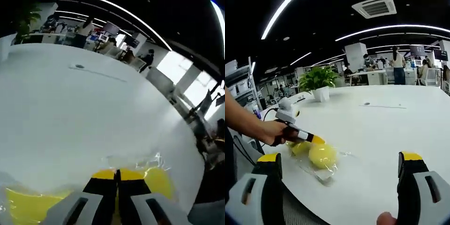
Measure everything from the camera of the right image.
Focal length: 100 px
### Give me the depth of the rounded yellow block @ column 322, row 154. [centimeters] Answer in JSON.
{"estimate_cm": 25.0}

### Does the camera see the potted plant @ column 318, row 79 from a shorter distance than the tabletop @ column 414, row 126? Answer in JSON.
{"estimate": false}

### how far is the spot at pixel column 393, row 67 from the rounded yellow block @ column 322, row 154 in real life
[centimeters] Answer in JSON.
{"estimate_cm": 279.9}

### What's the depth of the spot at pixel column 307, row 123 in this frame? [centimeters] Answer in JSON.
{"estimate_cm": 54.7}

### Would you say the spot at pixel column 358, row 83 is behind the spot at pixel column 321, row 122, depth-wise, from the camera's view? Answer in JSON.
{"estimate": true}

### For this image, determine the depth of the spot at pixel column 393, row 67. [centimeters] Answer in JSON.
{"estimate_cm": 214.8}

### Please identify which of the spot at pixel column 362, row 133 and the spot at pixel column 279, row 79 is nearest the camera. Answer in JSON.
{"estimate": "spot at pixel column 362, row 133"}

